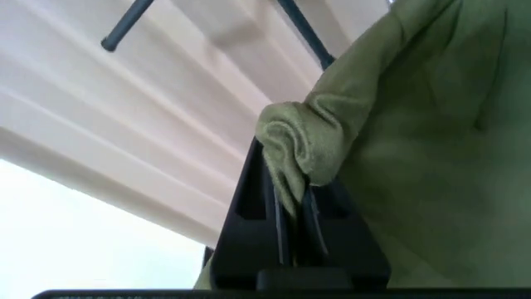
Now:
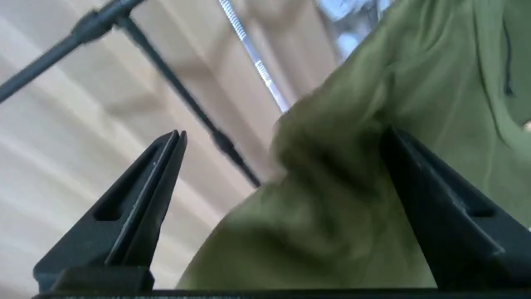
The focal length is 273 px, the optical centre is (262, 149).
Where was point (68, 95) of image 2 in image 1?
[175, 26]
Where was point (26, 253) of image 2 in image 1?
[153, 170]
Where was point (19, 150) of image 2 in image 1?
[141, 82]
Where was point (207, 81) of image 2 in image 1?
[313, 1]
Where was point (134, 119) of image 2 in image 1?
[236, 49]
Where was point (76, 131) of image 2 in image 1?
[184, 63]
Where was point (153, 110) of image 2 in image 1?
[254, 38]
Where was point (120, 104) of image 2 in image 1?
[222, 33]
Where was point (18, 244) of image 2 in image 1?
[147, 162]
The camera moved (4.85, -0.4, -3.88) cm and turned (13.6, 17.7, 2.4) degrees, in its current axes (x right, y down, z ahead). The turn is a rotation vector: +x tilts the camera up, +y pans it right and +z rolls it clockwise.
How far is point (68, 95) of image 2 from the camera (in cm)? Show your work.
Match in image 1: (175, 26)
Lens distortion: small
Corrected for the turn = (175, 26) rotated by (-13.6, -17.7, -2.4) degrees = (76, 91)
Disparity in x = 76 - 68 = 8 px, too small to triangulate
Estimated depth ≈ 66.0 cm
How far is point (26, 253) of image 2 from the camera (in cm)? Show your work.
Match in image 1: (153, 170)
Lens distortion: small
Corrected for the turn = (153, 170) rotated by (-13.6, -17.7, -2.4) degrees = (29, 258)
Disparity in y = 258 - 253 = 5 px, too small to triangulate
Estimated depth ≈ 92.4 cm
